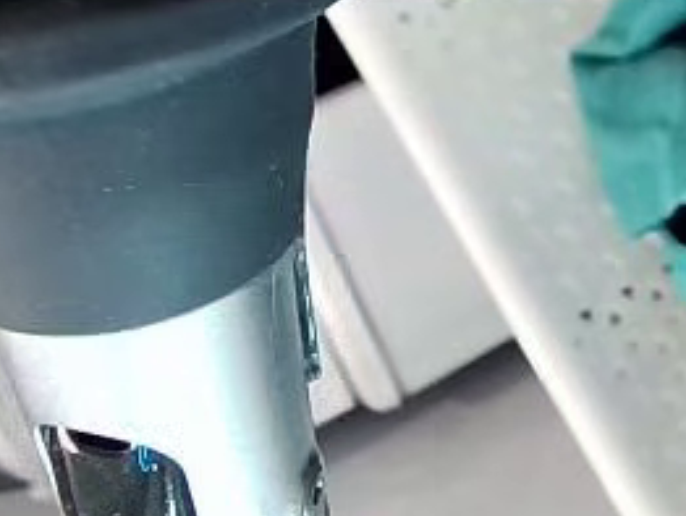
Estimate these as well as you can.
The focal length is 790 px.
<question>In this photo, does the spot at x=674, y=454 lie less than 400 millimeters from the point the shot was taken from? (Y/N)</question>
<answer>Y</answer>
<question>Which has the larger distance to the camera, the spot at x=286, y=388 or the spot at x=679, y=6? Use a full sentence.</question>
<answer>Between the spot at x=286, y=388 and the spot at x=679, y=6, the greater distance from the camera belongs to the spot at x=679, y=6.</answer>
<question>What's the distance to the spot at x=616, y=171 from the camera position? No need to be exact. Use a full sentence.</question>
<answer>The picture puts the spot at x=616, y=171 at a depth of 218 millimeters.</answer>
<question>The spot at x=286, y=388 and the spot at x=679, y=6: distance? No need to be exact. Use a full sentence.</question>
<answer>The spot at x=679, y=6 lies at a distance from the spot at x=286, y=388 of about 173 millimeters.</answer>
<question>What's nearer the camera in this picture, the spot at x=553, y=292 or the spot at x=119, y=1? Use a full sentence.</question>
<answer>Of the two, the spot at x=553, y=292 and the spot at x=119, y=1, the one nearest the camera is the spot at x=119, y=1.</answer>
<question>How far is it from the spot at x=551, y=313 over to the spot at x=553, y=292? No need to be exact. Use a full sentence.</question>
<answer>A string stretched from the spot at x=551, y=313 to the spot at x=553, y=292 would measure 6 millimeters.</answer>
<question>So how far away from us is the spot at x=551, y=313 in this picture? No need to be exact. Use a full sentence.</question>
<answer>The range from the camera to the spot at x=551, y=313 is 223 millimeters.</answer>
